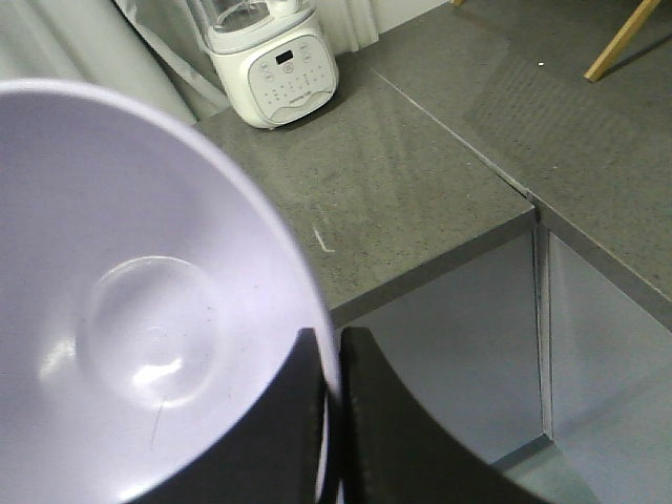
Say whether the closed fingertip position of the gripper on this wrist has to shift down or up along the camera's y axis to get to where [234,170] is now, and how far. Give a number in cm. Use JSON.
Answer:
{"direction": "up", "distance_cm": 4.5}

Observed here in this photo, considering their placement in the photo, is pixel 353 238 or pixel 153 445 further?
pixel 353 238

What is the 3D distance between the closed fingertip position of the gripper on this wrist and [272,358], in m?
0.04

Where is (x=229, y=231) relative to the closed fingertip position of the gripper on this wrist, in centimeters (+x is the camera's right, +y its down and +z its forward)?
(-3.1, -3.1, 3.0)

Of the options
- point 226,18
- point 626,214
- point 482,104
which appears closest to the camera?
point 626,214

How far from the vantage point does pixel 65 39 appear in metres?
0.94

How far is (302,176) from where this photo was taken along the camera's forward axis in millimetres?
836

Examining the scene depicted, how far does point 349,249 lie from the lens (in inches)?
26.95

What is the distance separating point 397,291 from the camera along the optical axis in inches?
25.29

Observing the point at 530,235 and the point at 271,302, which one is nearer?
the point at 271,302

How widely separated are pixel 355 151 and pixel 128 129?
0.73 metres

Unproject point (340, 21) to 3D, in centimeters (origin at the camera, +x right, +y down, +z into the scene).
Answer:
(0.8, -43.8, 106.7)

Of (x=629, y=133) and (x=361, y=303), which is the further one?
(x=629, y=133)

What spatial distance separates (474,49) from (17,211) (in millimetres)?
944

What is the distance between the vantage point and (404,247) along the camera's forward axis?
0.66 metres

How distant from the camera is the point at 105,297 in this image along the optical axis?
16.7cm

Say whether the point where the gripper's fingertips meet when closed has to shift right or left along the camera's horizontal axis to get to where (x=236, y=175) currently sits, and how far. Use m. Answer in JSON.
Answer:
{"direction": "left", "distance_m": 0.024}

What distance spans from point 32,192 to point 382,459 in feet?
0.41

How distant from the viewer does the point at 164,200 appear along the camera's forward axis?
15.0 centimetres

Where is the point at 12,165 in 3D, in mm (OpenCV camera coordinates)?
(-85, -18, 136)

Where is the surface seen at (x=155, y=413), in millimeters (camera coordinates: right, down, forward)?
(-57, 56, 164)

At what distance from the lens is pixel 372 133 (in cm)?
86.4

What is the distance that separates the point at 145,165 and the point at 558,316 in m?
0.76

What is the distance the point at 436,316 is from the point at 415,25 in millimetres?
671

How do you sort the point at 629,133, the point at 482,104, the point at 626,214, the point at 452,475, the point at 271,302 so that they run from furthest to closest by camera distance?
1. the point at 482,104
2. the point at 629,133
3. the point at 626,214
4. the point at 271,302
5. the point at 452,475

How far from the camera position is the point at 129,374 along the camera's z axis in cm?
16.7

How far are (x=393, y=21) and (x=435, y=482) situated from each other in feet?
3.85
